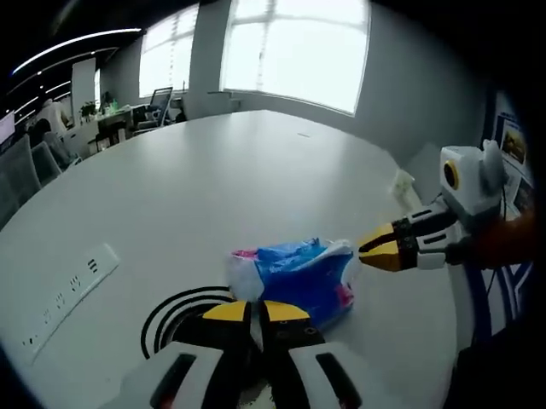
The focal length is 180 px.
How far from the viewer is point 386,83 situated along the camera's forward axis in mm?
1077

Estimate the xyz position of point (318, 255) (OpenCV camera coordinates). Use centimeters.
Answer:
(4.8, 3.5, 15.3)

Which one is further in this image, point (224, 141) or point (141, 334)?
point (224, 141)

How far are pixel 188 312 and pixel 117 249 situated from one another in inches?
6.47

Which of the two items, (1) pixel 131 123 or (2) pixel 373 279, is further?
(1) pixel 131 123

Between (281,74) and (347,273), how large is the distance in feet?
7.158

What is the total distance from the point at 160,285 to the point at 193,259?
2.26 inches

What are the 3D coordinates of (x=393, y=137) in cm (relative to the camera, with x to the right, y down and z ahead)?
(129.1, -78.8, 134.7)

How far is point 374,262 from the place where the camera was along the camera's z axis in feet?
0.533

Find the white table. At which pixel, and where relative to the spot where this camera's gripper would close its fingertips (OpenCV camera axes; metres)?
(213, 187), offset (-0.099, -0.106, 0.222)

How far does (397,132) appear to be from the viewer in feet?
4.257

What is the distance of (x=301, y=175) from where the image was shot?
1.368 feet

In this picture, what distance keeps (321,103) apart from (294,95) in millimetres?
318

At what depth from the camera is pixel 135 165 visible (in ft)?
1.343

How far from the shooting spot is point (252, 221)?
0.943 feet

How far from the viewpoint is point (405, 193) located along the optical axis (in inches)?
17.69

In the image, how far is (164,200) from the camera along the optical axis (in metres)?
0.306

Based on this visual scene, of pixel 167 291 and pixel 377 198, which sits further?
pixel 377 198

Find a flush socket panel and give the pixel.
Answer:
(68,294)
